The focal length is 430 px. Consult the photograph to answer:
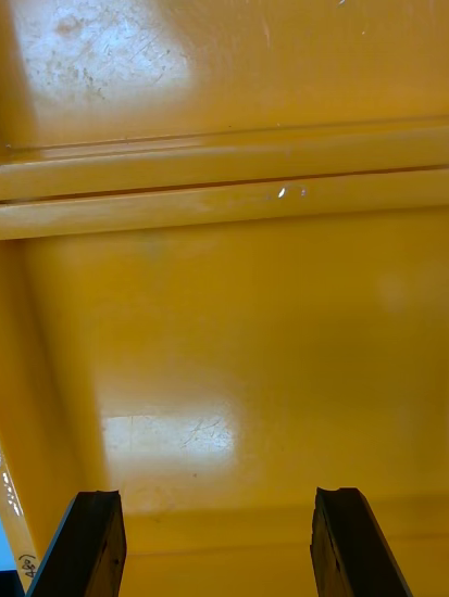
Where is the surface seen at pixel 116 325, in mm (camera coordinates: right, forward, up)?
(-67, 268, -17)

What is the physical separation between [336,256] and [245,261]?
54 mm

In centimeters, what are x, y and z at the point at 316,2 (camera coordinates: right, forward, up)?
(4.6, 21.0, 14.6)

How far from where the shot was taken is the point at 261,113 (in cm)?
22.7

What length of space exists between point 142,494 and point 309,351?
0.166 m

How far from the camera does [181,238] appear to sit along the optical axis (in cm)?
24.9

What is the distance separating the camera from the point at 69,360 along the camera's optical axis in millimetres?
276

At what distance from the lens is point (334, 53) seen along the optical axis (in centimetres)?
21.8

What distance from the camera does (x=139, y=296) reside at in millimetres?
261

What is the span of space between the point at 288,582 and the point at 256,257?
0.798 feet

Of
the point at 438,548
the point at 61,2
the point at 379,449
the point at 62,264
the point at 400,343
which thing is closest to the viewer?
the point at 61,2

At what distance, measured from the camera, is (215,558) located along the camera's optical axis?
13.04 inches

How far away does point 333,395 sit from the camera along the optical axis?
28.8 centimetres

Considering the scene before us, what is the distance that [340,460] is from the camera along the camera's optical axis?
307 mm

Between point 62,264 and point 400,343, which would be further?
point 400,343

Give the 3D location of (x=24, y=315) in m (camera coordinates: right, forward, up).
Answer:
(-0.120, 0.254, -0.010)

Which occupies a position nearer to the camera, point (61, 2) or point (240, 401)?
point (61, 2)

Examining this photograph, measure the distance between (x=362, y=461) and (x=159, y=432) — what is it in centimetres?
14.8

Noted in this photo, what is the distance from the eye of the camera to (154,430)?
0.296m

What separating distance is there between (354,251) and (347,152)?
8.9 centimetres

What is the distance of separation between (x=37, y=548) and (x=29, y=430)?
0.072 meters

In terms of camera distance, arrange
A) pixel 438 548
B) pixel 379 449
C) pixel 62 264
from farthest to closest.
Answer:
pixel 438 548
pixel 379 449
pixel 62 264

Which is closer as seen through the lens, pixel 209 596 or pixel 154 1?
pixel 154 1
